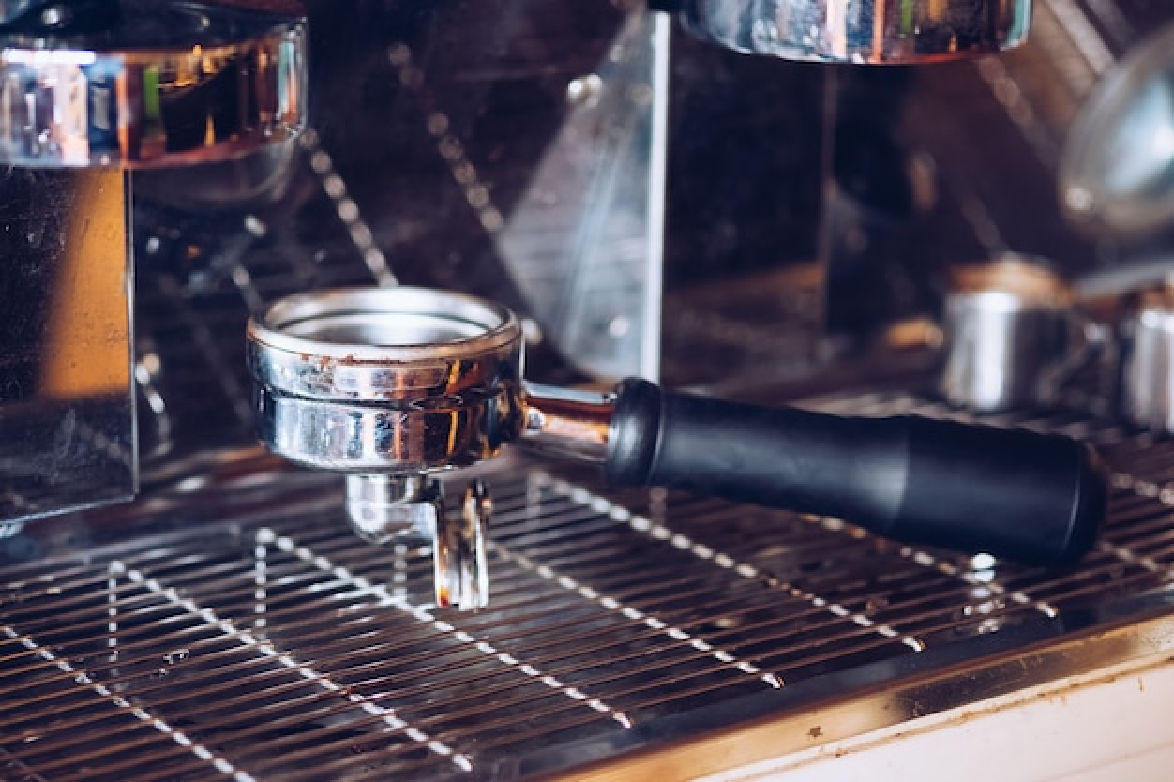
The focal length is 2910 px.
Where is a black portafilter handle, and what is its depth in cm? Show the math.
Position in the image: (871, 473)
Edge pixels: (612, 432), (1103, 511)
Apparent size = sqrt((1103 - 612)**2 + (511 - 432)**2) = 497 px
Real size ~ 12.3 cm
Depth = focal length * real size / apparent size = 2910 * 12.3 / 497 = 72.0 cm
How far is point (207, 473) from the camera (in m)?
0.78
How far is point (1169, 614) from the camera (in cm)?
72.4
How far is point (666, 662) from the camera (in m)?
0.69
